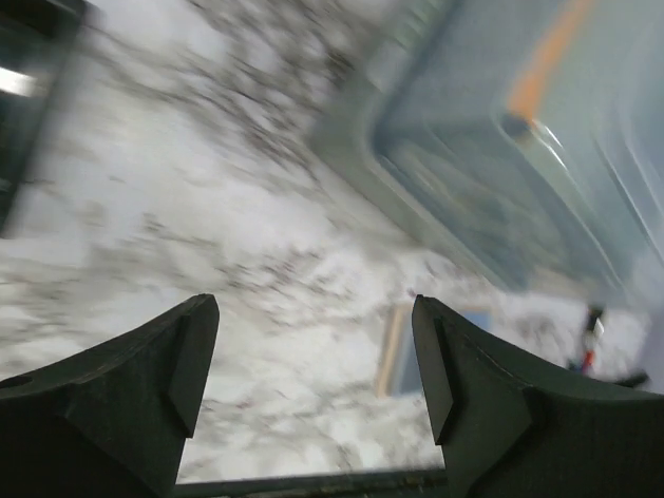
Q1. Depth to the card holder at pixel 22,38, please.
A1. Approx. 20 cm.

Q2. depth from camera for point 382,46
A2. Approx. 24 cm.

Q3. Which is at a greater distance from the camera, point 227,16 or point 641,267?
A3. Point 227,16.

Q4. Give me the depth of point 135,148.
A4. Approx. 28 cm.

